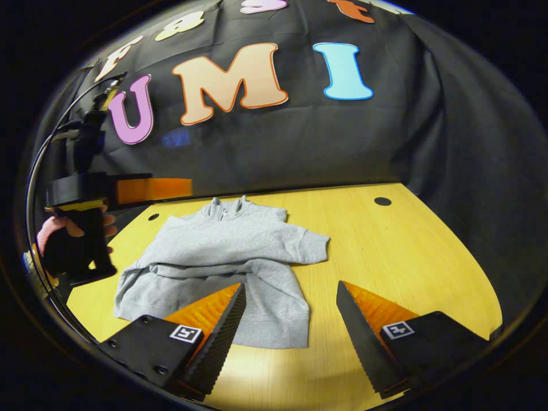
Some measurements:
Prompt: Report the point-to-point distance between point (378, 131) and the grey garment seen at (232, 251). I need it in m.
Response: A string stretched from point (378, 131) to the grey garment seen at (232, 251) would measure 0.614 m.

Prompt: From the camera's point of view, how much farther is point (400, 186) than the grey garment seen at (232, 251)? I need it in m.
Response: Compared with the grey garment seen at (232, 251), point (400, 186) is farther from the lens by 0.212 m.

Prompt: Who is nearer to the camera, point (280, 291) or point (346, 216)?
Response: Of point (280, 291) and point (346, 216), the camera is closer to point (280, 291).

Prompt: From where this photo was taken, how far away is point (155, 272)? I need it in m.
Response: The distance between the camera and point (155, 272) comes out to 0.324 m.

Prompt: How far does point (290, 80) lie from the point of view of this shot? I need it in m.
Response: The estimated depth of point (290, 80) from the camera is 0.467 m.

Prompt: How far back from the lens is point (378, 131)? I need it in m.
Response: The camera sees point (378, 131) at a depth of 0.512 m.

